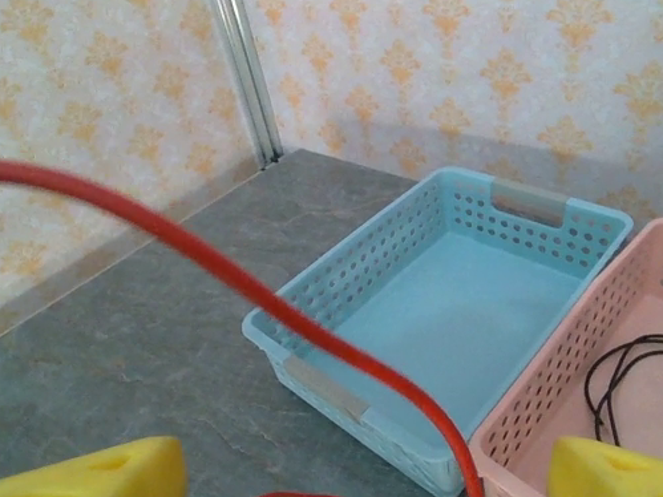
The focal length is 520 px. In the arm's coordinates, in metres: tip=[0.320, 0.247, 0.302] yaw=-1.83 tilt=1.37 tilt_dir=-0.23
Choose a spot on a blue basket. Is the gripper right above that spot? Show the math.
Blue basket: at (467, 297)
Going straight down, the gripper lands: below the image
Gap right in the image ≈ 0.060 m
Gap up in the image ≈ 0.344 m
Image right, in the arm's axes = (cos(yaw), sin(yaw)) = (cos(-1.83), sin(-1.83)) = (-0.256, -0.967)
Image up, in the arm's axes = (-sin(yaw), cos(yaw)) = (0.967, -0.256)
Move = gap right · image right + gap up · image up = 0.060 · (-0.256, -0.967) + 0.344 · (0.967, -0.256) = (0.317, -0.146) m
Target = tip + move = (0.320, 0.247) + (0.317, -0.146) = (0.637, 0.101) m
Distance to move = √(0.317² + (-0.146)²) = 0.349 m
Lined up (within 0.02 m)? 0.349 ≥ 0.02, so no
